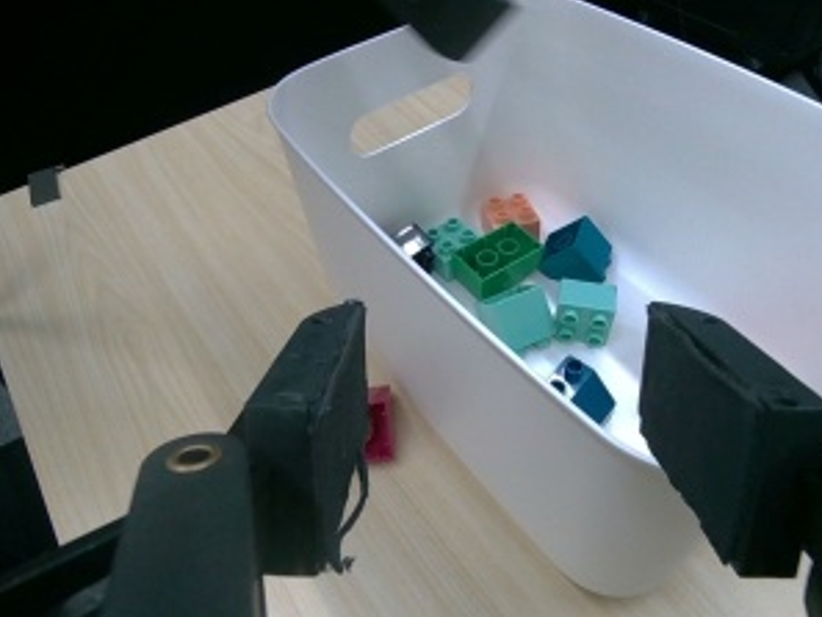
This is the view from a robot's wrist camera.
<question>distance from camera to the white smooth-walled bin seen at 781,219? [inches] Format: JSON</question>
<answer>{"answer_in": 11.1}</answer>
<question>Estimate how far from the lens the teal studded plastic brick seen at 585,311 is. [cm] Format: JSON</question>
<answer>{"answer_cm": 33.1}</answer>
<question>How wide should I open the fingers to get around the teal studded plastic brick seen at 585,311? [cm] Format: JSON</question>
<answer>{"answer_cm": 3.1}</answer>
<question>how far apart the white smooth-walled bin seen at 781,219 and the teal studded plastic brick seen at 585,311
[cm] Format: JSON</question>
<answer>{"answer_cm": 10.5}</answer>
